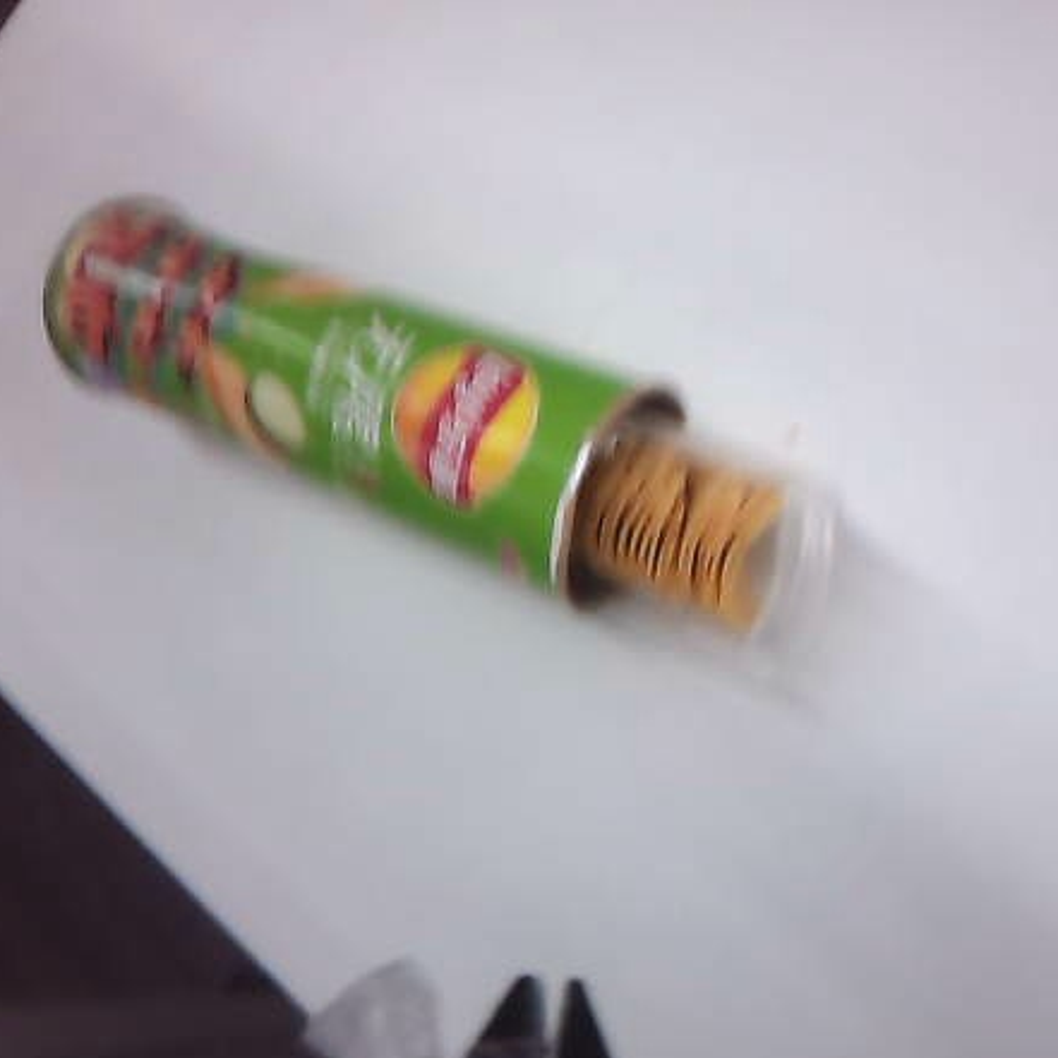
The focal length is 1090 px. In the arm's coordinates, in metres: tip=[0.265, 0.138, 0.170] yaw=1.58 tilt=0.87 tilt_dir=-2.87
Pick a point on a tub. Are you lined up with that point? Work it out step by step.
Tub: at (351, 409)
Going straight down, the gripper lands at: (864, 922)
Offset right in the picture ≈ -0.132 m
Offset up in the picture ≈ 0.138 m
Picture right, in the arm's axes = (cos(yaw), sin(yaw)) = (cos(1.58), sin(1.58)) = (-0.009, 1.000)
Picture up, in the arm's axes = (-sin(yaw), cos(yaw)) = (-1.000, -0.009)
Move = offset right * picture right + offset up * picture up = -0.132 * (-0.009, 1.000) + 0.138 * (-1.000, -0.009) = (-0.137, -0.133) m
New position = tip + move = (0.265, 0.138) + (-0.137, -0.133) = (0.128, 0.005) m
Distance to move = sqrt((-0.137)^2 + (-0.133)^2) = 0.191 m
Lined up (within 0.02 m)? 0.191 >= 0.02, so no
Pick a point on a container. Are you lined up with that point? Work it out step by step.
Container: at (768, 564)
Going straight down, the gripper lands at: (864, 922)
Offset right in the picture ≈ -0.017 m
Offset up in the picture ≈ 0.093 m
Picture right, in the arm's axes = (cos(yaw), sin(yaw)) = (cos(1.58), sin(1.58)) = (-0.009, 1.000)
Picture up, in the arm's axes = (-sin(yaw), cos(yaw)) = (-1.000, -0.009)
Move = offset right * picture right + offset up * picture up = -0.017 * (-0.009, 1.000) + 0.093 * (-1.000, -0.009) = (-0.093, -0.018) m
New position = tip + move = (0.265, 0.138) + (-0.093, -0.018) = (0.172, 0.120) m
Distance to move = sqrt((-0.093)^2 + (-0.018)^2) = 0.095 m
Lined up (within 0.02 m)? 0.095 >= 0.02, so no
